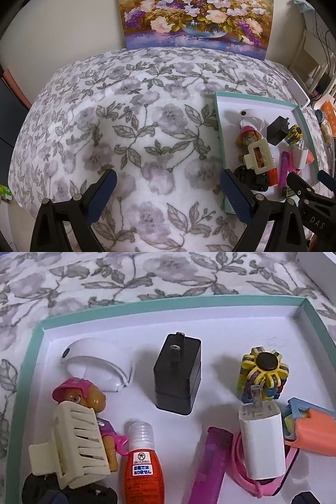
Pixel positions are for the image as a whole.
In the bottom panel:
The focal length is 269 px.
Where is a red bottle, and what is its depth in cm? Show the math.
Pixel: (142, 482)
Endpoints: (122, 472), (162, 470)
Size in the image = √((162 - 122)² + (472 - 470)²) = 40 px
True size ≈ 2.8 cm
Depth = focal length · true size / size in the image = 269 · 2.8 / 40 = 18.8 cm
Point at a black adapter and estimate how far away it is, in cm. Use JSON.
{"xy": [178, 376], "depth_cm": 18.2}
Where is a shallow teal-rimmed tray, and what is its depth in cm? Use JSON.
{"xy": [324, 348], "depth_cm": 23.8}
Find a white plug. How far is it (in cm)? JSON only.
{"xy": [261, 445], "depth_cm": 16.0}
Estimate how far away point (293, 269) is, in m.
0.329
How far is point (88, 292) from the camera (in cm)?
29.8
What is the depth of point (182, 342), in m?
0.191
